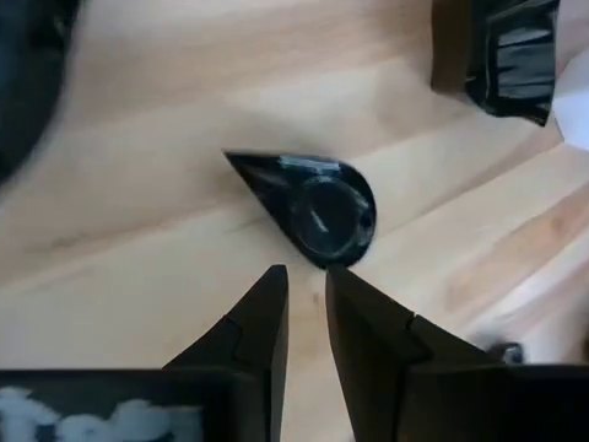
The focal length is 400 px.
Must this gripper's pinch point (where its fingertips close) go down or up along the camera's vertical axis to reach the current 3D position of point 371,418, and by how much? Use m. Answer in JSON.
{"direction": "down", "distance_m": 0.018}

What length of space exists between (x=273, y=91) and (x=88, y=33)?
7.8cm

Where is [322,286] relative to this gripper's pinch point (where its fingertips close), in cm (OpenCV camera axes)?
(0.8, 1.4, 9.2)

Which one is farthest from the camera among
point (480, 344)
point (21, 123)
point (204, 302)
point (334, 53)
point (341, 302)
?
point (480, 344)

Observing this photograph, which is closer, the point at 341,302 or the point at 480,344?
the point at 341,302

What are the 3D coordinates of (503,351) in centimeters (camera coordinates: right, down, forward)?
(15.2, 9.5, 29.4)

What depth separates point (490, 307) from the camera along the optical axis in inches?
11.21

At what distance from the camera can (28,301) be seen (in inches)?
5.42

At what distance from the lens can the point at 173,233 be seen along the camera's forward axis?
0.537 feet

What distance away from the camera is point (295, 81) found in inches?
7.42

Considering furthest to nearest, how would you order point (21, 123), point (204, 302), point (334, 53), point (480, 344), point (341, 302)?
point (480, 344) > point (334, 53) > point (204, 302) > point (21, 123) > point (341, 302)

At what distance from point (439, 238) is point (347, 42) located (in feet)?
0.421

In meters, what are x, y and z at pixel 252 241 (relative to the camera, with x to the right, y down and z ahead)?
(-0.020, 0.009, 0.182)

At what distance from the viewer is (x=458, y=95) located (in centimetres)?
21.7

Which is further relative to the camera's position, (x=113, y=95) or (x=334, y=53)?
(x=334, y=53)

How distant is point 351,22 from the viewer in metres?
0.203

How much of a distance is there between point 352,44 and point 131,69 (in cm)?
11.2

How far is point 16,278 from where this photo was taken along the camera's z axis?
0.135 m

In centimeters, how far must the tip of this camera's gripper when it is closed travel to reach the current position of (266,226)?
8.0

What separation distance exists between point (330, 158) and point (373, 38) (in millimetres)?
77

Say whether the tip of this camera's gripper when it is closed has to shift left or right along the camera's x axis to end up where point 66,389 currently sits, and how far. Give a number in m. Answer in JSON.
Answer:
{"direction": "left", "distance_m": 0.025}

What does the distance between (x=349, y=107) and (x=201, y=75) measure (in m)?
0.079

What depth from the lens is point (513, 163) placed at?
0.940ft

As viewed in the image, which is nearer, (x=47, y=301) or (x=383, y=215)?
(x=47, y=301)

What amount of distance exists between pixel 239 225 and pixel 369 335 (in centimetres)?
11.5

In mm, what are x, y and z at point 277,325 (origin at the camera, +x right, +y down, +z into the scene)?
(-3, 19, 72)

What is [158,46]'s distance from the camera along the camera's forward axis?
154 mm
